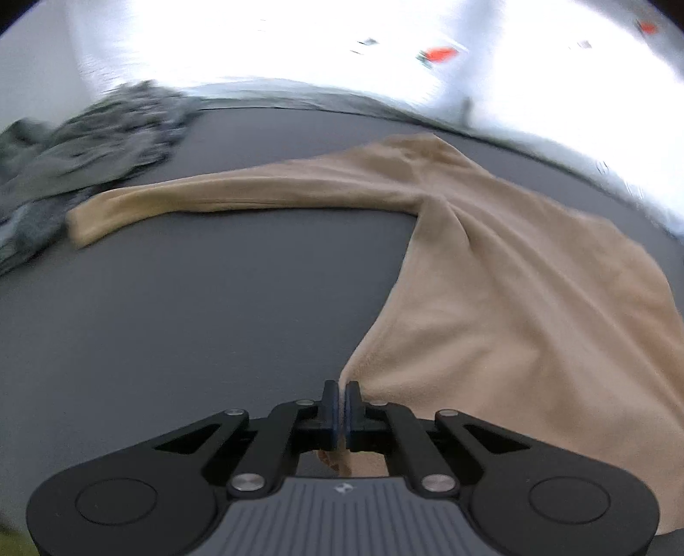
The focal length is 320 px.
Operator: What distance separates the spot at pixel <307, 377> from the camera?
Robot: about 22.3 centimeters
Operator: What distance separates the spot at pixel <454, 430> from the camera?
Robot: about 8.2 centimeters
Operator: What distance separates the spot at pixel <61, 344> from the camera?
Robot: about 22.6 centimeters
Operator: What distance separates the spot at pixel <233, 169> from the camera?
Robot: about 43.0 centimeters
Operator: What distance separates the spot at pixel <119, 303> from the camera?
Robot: about 26.3 centimeters
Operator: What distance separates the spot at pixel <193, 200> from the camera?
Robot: about 34.3 centimeters
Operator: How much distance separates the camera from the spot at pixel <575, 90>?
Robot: about 41.1 centimeters
